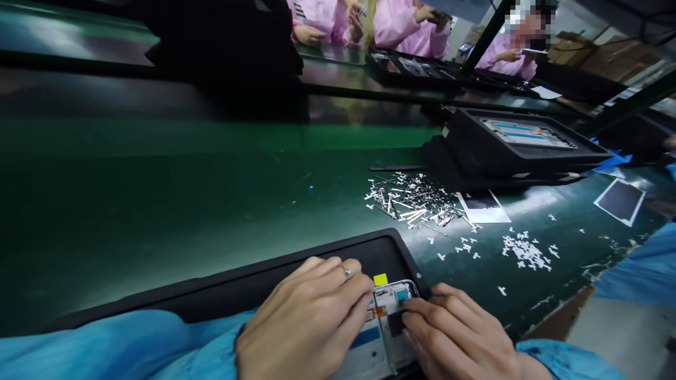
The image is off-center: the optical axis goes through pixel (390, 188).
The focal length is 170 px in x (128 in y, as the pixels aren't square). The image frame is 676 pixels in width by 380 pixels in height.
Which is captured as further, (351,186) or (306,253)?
(351,186)

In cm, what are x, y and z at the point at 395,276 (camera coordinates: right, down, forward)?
(0.5, 12.4, 17.5)

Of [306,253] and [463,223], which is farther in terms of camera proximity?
[463,223]

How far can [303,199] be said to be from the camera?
0.727 feet

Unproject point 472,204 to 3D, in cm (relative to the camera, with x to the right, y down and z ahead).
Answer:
(14.2, 3.6, 28.8)

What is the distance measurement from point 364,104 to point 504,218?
4.937 ft

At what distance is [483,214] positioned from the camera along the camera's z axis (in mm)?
280

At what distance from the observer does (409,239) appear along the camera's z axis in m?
0.22

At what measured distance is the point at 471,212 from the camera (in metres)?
0.28

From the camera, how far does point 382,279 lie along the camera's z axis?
0.17 meters

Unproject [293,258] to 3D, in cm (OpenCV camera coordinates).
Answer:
(-9.6, 9.1, 16.3)

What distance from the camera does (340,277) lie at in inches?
4.69

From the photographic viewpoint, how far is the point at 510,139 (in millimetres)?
228

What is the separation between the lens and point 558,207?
344 mm

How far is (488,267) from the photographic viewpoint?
218mm

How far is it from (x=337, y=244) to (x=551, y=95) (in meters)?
1.76

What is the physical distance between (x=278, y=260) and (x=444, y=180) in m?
0.28

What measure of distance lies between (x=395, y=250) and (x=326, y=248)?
0.07 m

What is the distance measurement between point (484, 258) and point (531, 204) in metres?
0.21

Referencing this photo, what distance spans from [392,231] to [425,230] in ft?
0.19
